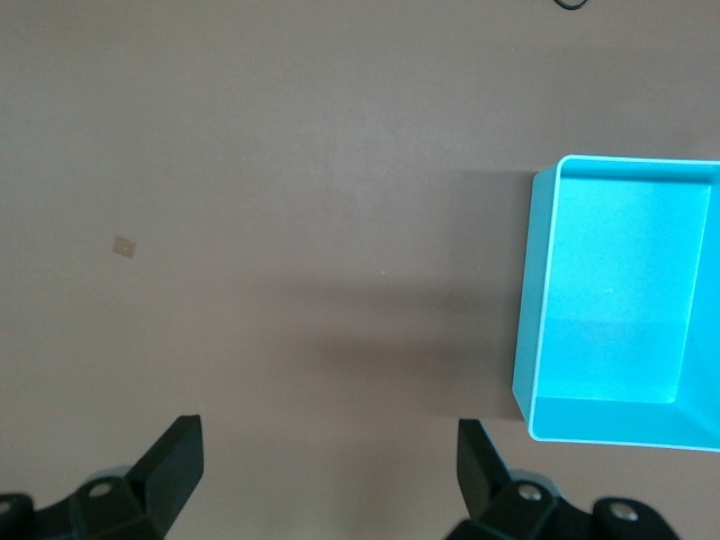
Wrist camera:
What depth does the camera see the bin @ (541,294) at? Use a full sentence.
From the viewpoint of this photo, the bin @ (541,294) is 48.0 cm away.
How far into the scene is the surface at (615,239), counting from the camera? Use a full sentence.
The surface at (615,239) is at a depth of 55.4 cm.
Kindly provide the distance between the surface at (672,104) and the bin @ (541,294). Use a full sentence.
The Euclidean distance from the surface at (672,104) to the bin @ (541,294) measures 29.6 cm.
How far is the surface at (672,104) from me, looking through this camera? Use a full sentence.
From the lens, the surface at (672,104) is about 52.6 cm away.
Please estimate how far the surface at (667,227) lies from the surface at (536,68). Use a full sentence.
A string stretched from the surface at (667,227) to the surface at (536,68) would measure 26.2 cm.
